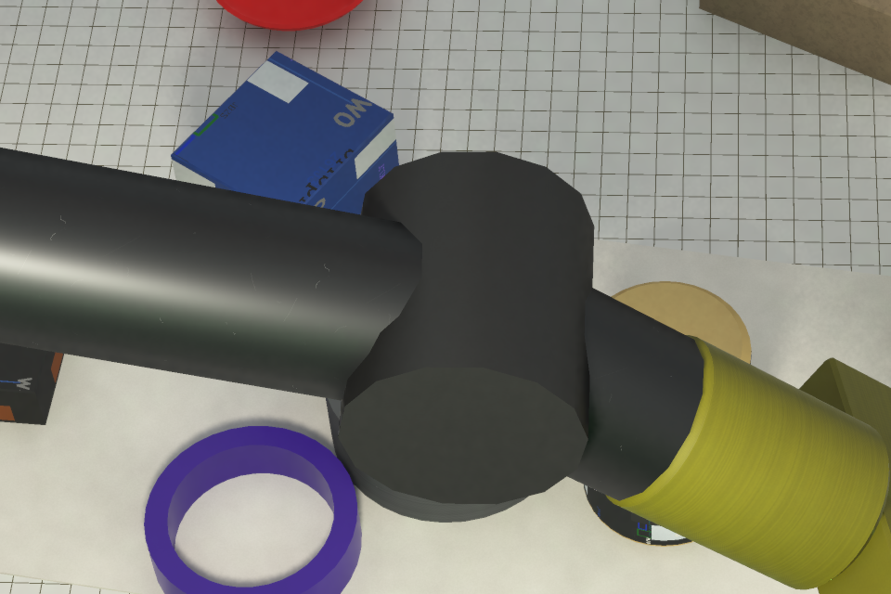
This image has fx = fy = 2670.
Check whether the surface at column 33, row 148 lies at a greater depth than the surface at column 733, row 345. Write 1 for yes and 0 for no.
1
In this picture, how far from the camera is the surface at column 363, row 132? In feet, please. Digits only.
3.9
Depth reading at the surface at column 139, row 477? In feet, please. Digits only.
4.1
